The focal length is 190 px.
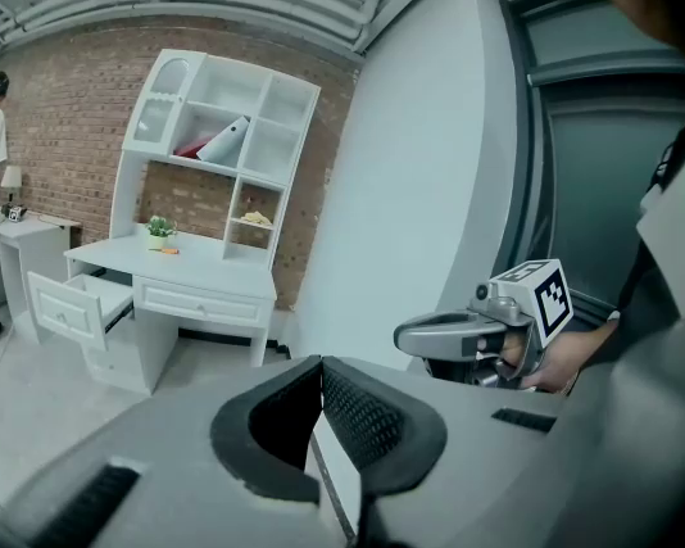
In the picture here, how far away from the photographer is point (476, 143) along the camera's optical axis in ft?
1.356

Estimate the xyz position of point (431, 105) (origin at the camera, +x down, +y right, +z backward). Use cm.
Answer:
(-61.2, 34.9, -54.8)

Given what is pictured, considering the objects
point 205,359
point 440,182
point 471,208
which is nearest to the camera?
point 471,208

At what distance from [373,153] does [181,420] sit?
109.0cm

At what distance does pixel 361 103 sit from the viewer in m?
1.081

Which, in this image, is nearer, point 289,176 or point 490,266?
point 490,266

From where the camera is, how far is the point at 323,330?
42.52 inches

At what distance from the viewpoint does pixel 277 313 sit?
1517 millimetres

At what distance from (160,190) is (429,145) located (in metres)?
1.560

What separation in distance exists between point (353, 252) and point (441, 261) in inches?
19.16

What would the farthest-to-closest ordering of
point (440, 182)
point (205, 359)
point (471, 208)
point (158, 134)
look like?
point (205, 359) → point (158, 134) → point (440, 182) → point (471, 208)

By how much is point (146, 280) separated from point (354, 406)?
91.1cm

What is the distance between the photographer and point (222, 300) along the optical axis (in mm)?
711

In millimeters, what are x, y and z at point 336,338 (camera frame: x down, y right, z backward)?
(319, -25, -942)

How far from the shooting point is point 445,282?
19.14 inches

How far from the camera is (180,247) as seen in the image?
942 millimetres

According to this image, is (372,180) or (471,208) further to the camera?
(372,180)

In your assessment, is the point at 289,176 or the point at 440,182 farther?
the point at 289,176

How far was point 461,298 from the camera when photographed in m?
0.515

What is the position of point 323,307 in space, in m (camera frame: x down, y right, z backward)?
(0.197, -0.108, -1.130)

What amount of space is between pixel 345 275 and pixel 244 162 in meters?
0.829

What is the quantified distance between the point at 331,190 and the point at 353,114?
0.610 metres

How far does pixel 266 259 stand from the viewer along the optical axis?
1.124 meters
